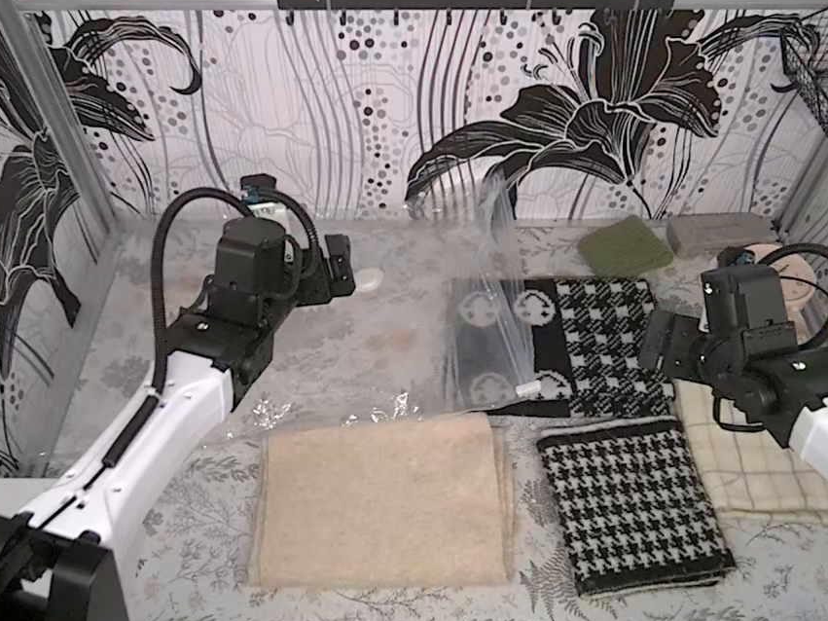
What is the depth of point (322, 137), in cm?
114.2
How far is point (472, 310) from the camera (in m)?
1.063
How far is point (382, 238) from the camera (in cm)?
121.3
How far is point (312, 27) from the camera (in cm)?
99.8
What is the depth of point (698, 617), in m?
0.826
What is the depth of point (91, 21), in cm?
98.3
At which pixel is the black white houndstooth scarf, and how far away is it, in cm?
(635, 510), 86.8 cm
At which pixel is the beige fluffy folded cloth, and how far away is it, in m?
(372, 502), 0.887 m
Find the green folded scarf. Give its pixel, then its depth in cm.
(625, 247), 115.3 cm
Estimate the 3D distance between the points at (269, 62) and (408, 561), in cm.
71.2
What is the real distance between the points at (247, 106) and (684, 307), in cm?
75.1
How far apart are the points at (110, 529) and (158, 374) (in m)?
0.132
